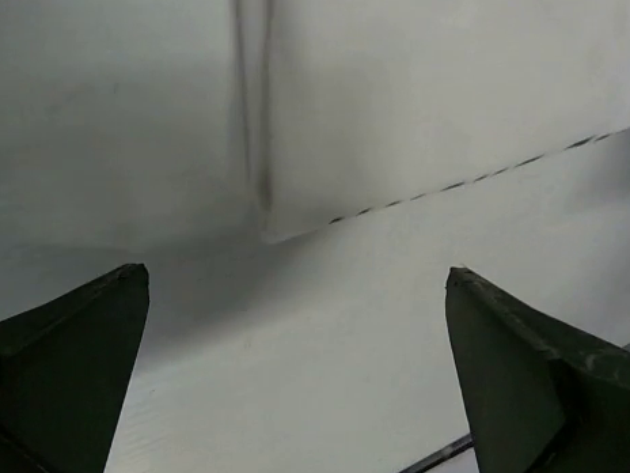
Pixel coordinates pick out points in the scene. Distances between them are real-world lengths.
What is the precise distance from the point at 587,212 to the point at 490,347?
0.732 ft

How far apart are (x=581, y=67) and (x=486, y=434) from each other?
0.490 ft

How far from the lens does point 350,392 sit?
0.907 ft

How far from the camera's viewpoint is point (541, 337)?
93 mm

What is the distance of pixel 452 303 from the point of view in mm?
143

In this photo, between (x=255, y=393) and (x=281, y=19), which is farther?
(x=255, y=393)

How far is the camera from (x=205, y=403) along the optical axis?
21.7cm

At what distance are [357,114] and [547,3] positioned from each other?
3.11 inches

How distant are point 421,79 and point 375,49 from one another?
23 mm

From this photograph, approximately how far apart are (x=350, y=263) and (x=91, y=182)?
0.107 meters

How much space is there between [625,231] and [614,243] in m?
0.010

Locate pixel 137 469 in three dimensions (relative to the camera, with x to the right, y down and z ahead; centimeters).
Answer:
(-7.3, 9.6, 22.1)

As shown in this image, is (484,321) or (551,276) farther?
(551,276)

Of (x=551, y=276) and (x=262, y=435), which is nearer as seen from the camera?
(x=262, y=435)

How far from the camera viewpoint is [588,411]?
72 millimetres

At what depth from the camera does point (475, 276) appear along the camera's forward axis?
0.133 metres

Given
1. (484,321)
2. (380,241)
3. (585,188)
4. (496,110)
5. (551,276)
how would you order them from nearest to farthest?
(484,321) → (496,110) → (380,241) → (585,188) → (551,276)

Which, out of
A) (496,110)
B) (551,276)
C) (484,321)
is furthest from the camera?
(551,276)

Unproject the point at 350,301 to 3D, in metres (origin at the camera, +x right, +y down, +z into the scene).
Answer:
(0.015, 0.027, 0.227)

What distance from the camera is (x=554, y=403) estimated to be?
8.2 centimetres

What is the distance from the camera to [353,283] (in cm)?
22.1

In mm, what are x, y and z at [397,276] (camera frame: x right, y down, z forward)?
(36, 17, 235)

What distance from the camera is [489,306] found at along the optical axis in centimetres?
11.3
